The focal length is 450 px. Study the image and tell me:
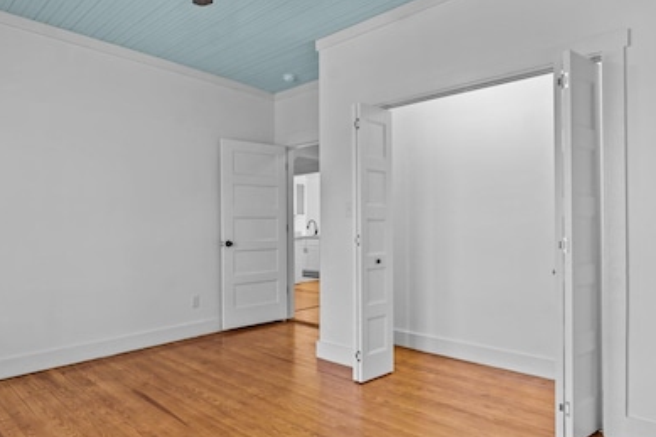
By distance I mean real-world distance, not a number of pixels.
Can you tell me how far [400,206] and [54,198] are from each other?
3333 mm

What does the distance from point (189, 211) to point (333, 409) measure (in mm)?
2794

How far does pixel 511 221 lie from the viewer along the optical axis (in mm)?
4044

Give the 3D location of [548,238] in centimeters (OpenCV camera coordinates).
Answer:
(179, 17, 384)

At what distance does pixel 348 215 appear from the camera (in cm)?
403

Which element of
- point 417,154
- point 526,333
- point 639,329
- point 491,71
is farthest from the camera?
point 417,154

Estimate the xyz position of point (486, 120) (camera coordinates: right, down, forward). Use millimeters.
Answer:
(1408, -886, 4174)

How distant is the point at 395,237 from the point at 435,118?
1.25m

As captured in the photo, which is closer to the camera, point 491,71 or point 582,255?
point 582,255

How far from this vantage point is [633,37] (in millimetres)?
2643

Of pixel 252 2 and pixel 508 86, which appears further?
pixel 508 86

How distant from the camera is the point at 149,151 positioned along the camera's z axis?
4.52m

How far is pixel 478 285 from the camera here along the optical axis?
4.21m

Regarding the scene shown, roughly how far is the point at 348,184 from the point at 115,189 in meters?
2.28

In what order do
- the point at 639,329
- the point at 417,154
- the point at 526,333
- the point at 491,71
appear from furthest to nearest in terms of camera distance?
the point at 417,154 → the point at 526,333 → the point at 491,71 → the point at 639,329

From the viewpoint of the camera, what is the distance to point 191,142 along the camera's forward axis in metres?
4.90

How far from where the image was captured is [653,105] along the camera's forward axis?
8.48ft

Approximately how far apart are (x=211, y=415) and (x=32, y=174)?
8.51 feet

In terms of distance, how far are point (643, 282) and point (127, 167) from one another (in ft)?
13.8

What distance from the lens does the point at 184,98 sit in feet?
15.9

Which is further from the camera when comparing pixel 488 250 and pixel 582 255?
pixel 488 250

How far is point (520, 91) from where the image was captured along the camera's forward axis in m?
4.00

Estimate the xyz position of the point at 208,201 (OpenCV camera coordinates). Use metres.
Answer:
(-1.41, -0.20, 5.06)
